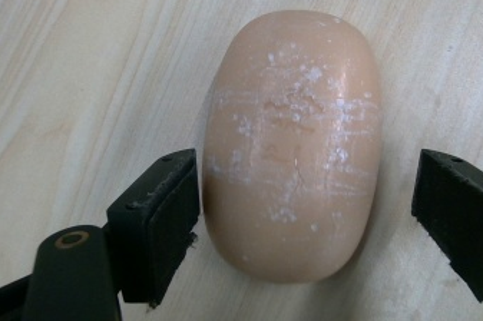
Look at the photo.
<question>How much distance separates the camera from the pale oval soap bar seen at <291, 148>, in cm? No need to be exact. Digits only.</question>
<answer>9</answer>
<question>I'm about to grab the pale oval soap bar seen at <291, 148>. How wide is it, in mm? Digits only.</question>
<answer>55</answer>
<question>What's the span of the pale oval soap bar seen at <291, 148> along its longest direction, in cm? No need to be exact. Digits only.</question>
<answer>9</answer>
